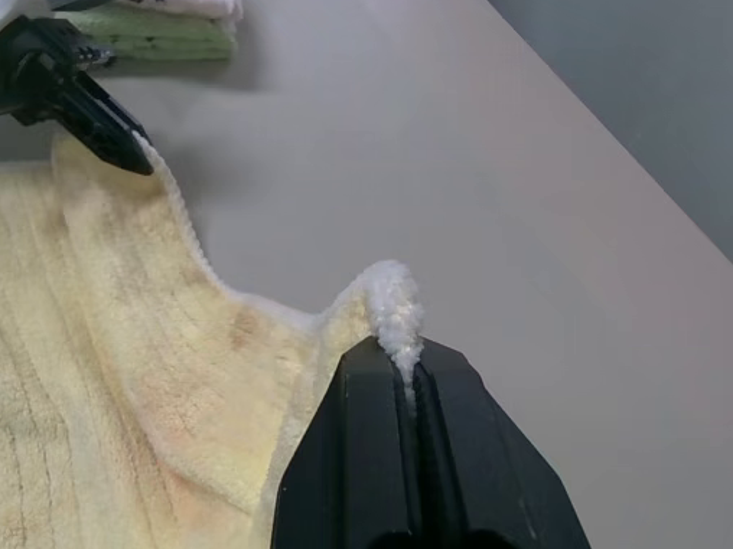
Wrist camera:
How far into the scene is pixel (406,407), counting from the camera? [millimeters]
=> 76 millimeters
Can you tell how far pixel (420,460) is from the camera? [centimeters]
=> 7 centimeters
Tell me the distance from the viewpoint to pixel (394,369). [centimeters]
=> 8 centimeters
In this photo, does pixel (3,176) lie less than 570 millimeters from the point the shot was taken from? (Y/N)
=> Y
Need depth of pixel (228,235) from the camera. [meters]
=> 0.39 meters
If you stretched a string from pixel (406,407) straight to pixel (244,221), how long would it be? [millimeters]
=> 345 millimeters
